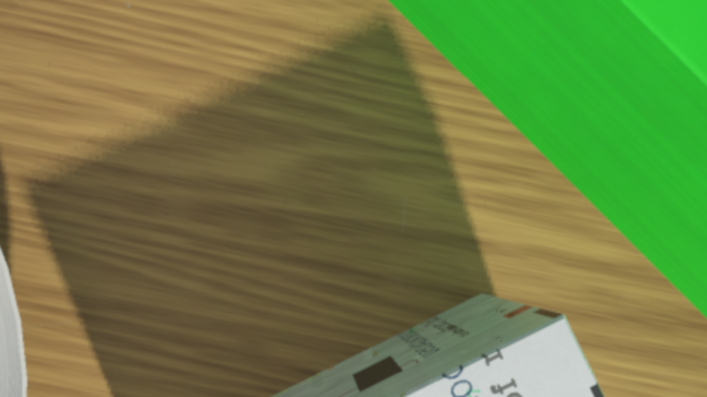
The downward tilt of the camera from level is 84°.
